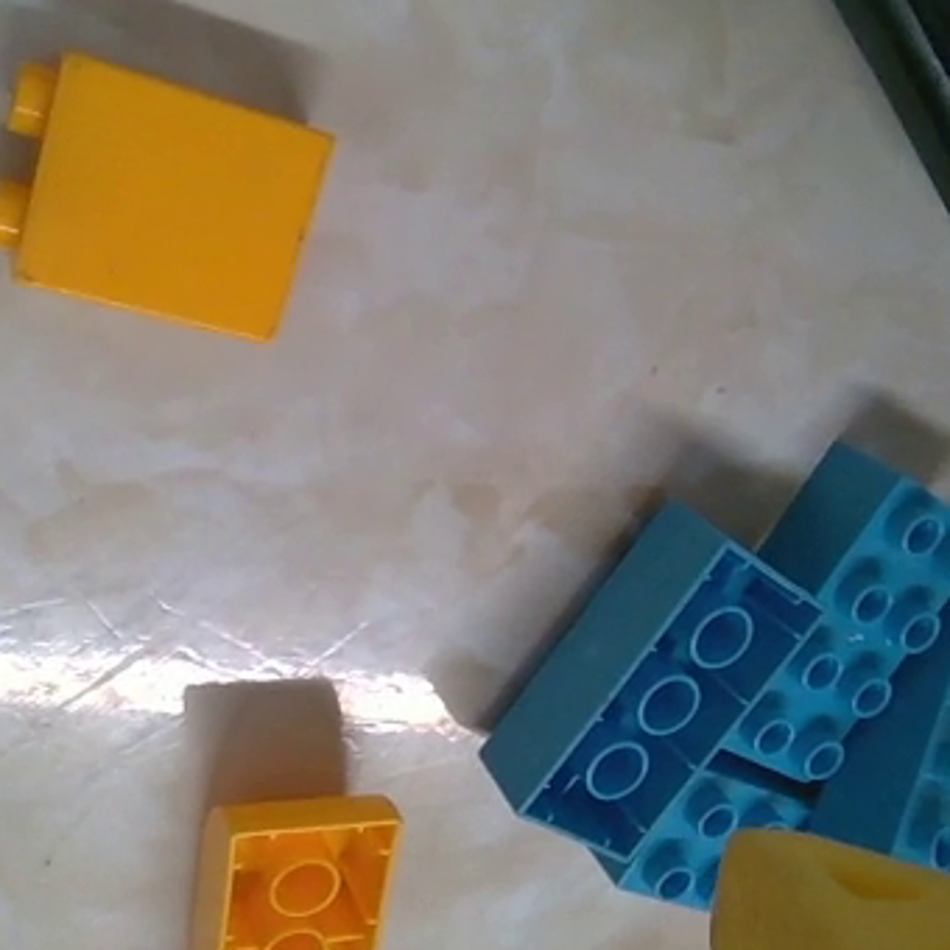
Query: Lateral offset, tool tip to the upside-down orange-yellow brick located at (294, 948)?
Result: Left: 1.1 cm.
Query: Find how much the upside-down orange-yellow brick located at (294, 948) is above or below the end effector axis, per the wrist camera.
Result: Down: 9.7 cm.
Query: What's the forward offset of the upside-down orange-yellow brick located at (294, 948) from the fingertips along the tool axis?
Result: 7.6 cm.
